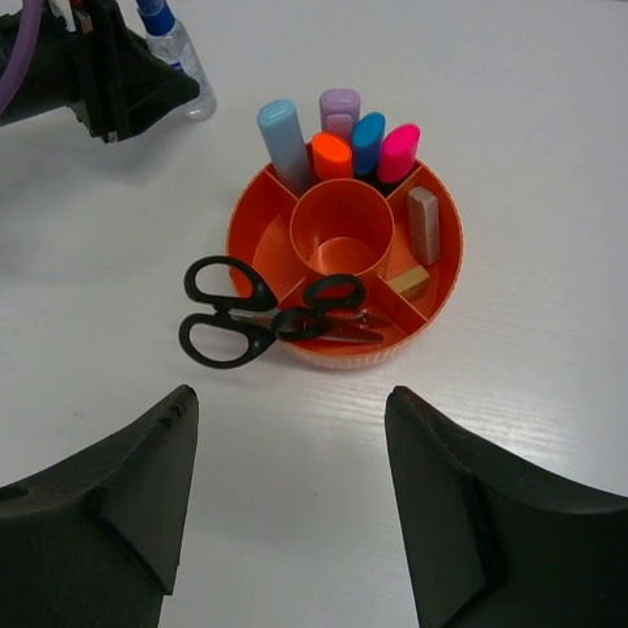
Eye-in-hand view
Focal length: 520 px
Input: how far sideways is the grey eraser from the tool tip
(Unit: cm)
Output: Right 8.5 cm
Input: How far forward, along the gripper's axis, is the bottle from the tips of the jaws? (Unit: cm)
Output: 31.5 cm
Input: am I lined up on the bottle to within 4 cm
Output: No
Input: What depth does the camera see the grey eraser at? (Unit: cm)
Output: 33.1 cm
